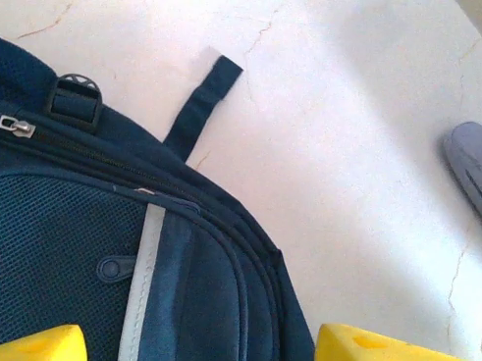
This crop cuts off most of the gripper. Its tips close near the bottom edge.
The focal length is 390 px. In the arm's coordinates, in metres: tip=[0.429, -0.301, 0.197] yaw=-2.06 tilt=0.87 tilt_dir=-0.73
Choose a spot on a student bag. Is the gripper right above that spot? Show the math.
Student bag: pixel (26, 281)
Where the gripper would land: (143, 351)
Error right in the picture ≈ -0.057 m
Error up in the picture ≈ 0.032 m
Picture right, in the arm's axes = (cos(yaw), sin(yaw)) = (cos(-2.06), sin(-2.06)) = (-0.470, -0.883)
Picture up, in the arm's axes = (-sin(yaw), cos(yaw)) = (0.883, -0.470)
Move = error right × picture right + error up × picture up = -0.057 × (-0.470, -0.883) + 0.032 × (0.883, -0.470) = (0.055, 0.035) m
Target = tip + move = (0.429, -0.301) + (0.055, 0.035) = (0.484, -0.266) m
Length of the move = √(0.055² + 0.035²) = 0.065 m
Lined up (within 0.02 m)? 0.065 ≥ 0.02, so no
